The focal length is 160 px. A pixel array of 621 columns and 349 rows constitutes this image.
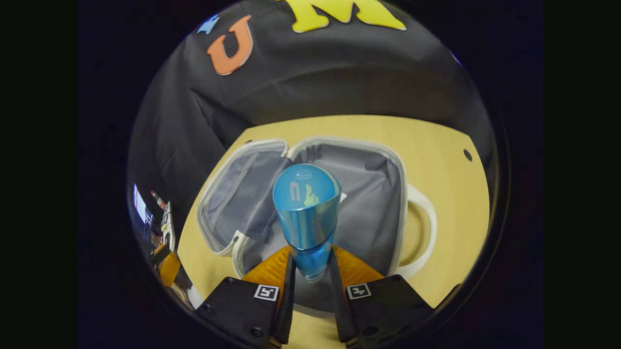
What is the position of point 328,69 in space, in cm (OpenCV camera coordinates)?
(4.6, -38.9, 36.6)

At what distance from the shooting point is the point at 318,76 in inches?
15.80

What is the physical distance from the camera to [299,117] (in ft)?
1.99

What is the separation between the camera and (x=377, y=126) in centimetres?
44.7

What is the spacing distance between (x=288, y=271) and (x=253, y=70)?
67.6cm

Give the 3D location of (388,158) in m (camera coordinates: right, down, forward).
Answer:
(0.132, -0.036, 0.244)

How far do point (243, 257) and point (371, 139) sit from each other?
18.07 inches

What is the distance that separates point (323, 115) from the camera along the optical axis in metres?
0.56

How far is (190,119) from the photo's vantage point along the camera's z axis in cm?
51.9

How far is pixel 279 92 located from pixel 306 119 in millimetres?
174

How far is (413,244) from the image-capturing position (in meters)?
0.20

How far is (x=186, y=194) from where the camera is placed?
582 mm

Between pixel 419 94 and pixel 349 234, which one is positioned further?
pixel 419 94

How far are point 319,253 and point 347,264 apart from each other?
3.1 centimetres

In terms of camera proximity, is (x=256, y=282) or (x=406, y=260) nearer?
(x=256, y=282)

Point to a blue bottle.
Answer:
(306, 218)

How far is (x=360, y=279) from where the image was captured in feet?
0.26

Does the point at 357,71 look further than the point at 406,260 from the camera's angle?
Yes
